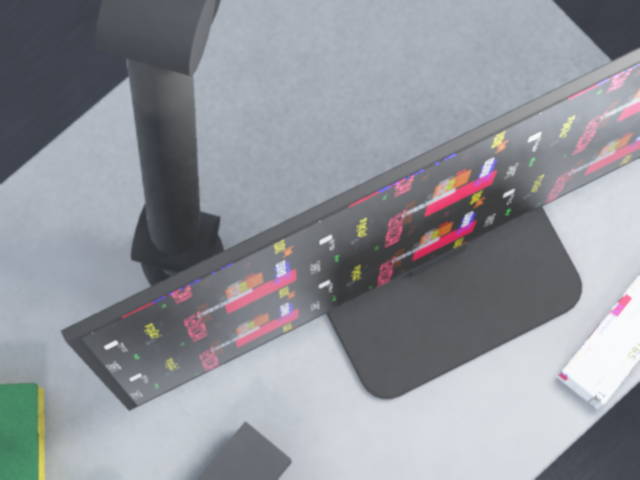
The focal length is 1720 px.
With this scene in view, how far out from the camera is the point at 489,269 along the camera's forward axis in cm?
154.9

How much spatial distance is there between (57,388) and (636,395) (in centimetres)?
91.9

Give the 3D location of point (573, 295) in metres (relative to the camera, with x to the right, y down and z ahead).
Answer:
(0.228, 0.050, 1.544)

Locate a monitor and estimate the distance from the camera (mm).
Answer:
[386,246], 1283 mm

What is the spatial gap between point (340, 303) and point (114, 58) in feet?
3.132

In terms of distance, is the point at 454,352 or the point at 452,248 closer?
the point at 452,248

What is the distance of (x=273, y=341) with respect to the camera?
60.82 inches

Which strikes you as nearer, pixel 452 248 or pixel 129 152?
pixel 452 248

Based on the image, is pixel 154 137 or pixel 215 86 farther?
pixel 215 86

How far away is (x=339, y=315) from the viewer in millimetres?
1540

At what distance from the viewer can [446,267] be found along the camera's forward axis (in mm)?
1549

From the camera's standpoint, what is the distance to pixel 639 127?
4.358 feet

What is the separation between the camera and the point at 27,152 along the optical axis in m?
2.260

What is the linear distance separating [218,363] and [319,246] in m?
0.282

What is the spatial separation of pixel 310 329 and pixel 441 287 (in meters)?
0.124

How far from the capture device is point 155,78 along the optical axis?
44.32 inches

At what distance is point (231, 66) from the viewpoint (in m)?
1.600

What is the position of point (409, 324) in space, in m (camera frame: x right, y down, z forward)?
(0.080, 0.076, 1.538)
